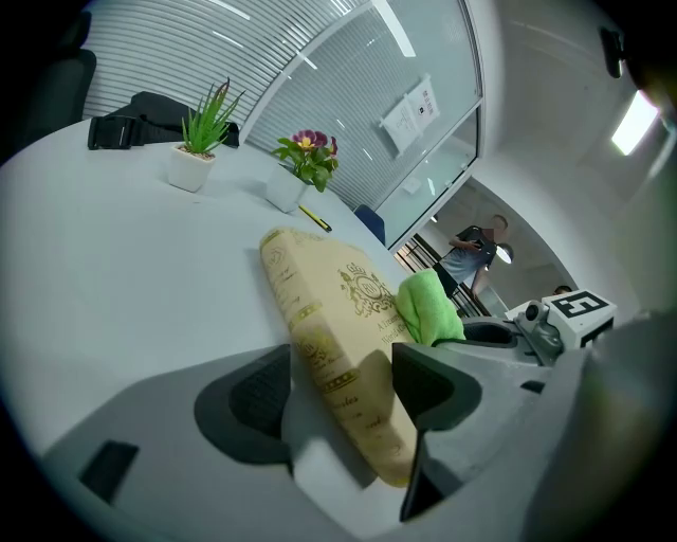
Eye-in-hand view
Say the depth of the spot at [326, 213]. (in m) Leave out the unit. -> 0.455
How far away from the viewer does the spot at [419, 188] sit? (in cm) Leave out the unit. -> 155.7
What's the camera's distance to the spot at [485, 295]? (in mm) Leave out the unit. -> 1853
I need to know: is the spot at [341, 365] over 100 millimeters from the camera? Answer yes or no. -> no
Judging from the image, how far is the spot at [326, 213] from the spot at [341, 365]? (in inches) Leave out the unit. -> 17.1
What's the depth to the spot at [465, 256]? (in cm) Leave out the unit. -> 145.8
